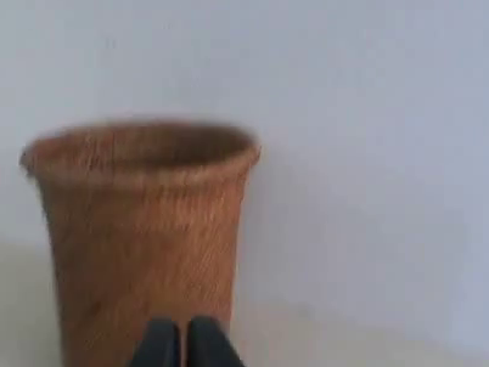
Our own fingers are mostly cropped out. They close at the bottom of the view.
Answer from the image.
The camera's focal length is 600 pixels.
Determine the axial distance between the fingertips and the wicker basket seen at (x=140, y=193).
0.405 metres.
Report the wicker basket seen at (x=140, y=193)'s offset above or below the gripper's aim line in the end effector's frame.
0.112 metres down.
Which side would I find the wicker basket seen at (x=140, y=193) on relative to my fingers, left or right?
Left.
